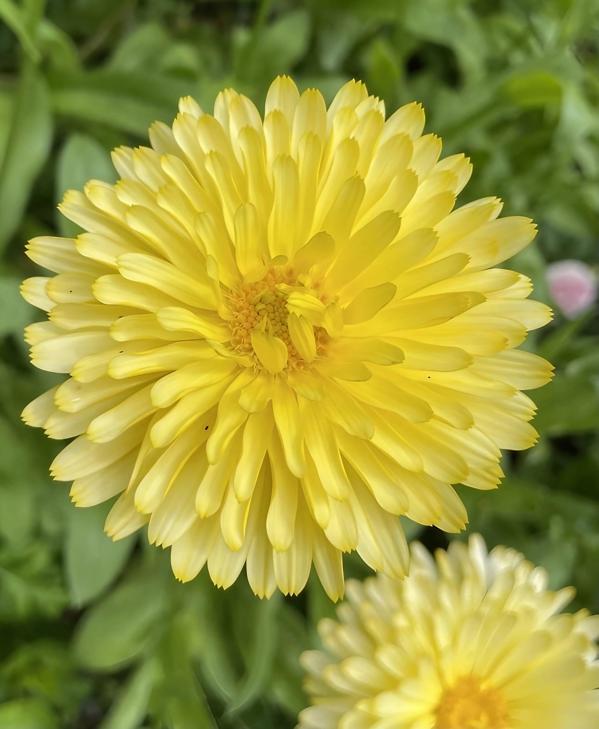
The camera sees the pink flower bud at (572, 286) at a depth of 19 cm.
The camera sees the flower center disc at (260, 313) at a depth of 12 cm.
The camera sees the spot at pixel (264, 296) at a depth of 12 cm.
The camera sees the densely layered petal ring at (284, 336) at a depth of 12 cm.
